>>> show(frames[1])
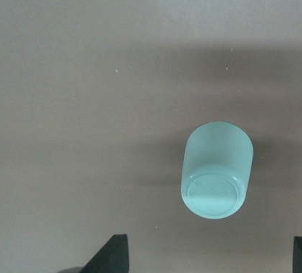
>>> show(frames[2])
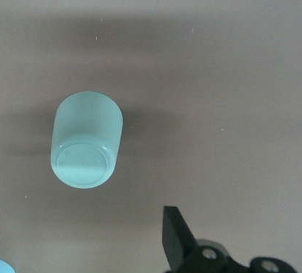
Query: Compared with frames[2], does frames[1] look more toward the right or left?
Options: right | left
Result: left
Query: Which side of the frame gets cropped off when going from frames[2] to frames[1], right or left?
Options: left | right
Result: right
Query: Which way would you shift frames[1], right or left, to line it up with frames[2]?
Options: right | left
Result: left
